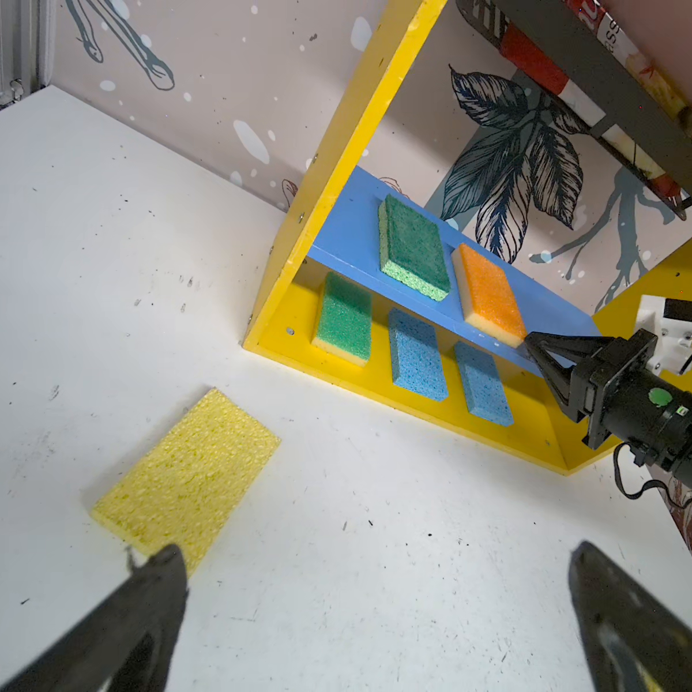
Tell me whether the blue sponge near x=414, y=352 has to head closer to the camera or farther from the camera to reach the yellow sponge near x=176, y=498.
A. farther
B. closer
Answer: B.
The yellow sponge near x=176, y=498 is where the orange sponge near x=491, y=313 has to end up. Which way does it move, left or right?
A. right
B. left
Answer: B.
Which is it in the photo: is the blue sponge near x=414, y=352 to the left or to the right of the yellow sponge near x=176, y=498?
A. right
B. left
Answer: A.
